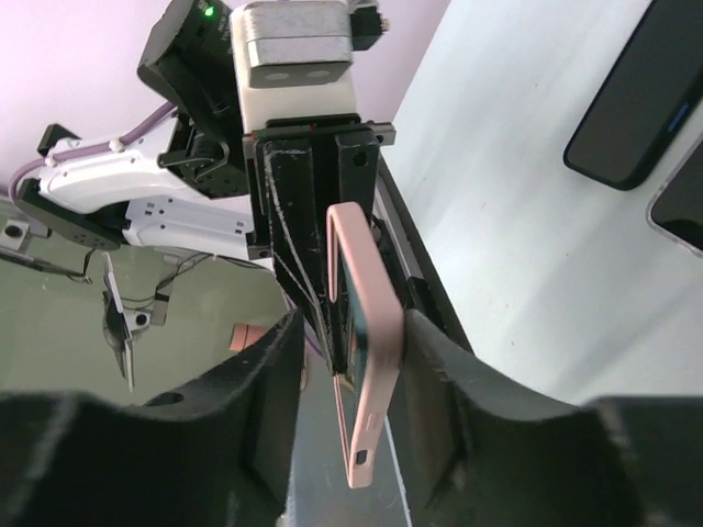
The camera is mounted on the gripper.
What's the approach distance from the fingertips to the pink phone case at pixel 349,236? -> 1.0 inches
